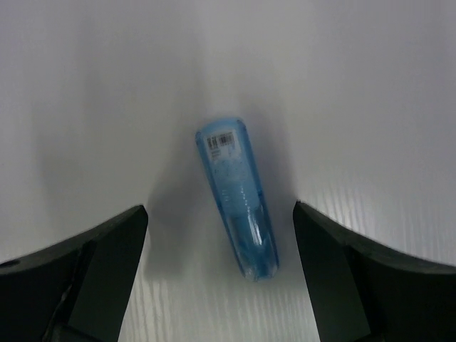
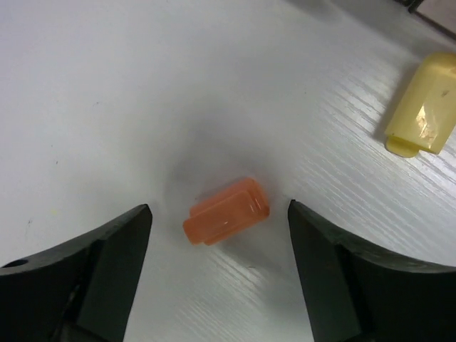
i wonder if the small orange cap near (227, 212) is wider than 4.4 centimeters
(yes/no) no
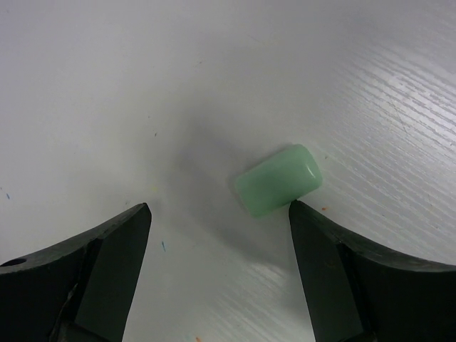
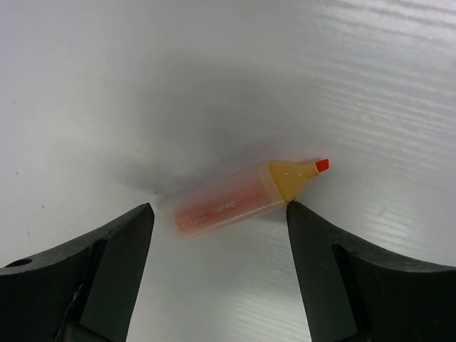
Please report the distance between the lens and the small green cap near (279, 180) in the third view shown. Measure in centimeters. 14.5
